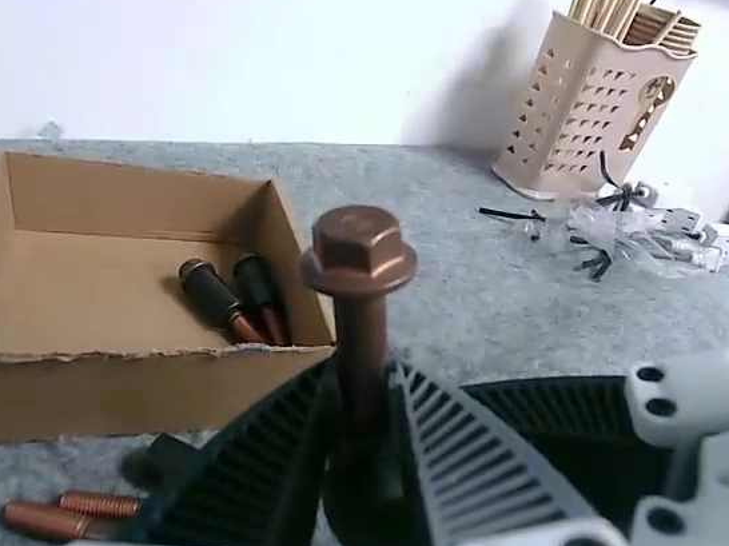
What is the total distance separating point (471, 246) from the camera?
532mm

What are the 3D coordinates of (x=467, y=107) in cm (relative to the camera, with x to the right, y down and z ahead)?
(12.3, -19.6, 71.7)

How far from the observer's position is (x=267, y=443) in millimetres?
105

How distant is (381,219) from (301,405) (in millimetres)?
39

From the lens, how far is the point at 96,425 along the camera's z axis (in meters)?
0.29

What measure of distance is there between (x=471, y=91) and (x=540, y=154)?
113 mm

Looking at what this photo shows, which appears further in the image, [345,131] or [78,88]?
[345,131]

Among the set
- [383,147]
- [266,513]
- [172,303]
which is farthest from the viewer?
[383,147]

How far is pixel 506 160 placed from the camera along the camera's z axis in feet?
2.31

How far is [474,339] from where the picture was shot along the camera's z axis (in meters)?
0.42

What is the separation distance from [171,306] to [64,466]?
126 millimetres

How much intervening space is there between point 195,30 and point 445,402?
52.4 centimetres

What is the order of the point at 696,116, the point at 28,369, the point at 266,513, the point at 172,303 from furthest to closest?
1. the point at 696,116
2. the point at 172,303
3. the point at 28,369
4. the point at 266,513

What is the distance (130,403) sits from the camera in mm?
284

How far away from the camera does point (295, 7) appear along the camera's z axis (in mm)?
570

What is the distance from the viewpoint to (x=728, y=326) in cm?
53.4

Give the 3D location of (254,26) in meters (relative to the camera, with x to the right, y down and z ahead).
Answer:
(-0.101, -0.228, 0.564)

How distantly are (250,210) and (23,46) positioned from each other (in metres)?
0.25

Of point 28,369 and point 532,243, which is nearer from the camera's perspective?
point 28,369

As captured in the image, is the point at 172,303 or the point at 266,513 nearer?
the point at 266,513

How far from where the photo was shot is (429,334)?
41.4 cm

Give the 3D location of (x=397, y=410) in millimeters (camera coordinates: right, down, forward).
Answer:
(6, 26, 113)

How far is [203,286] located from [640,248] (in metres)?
0.43
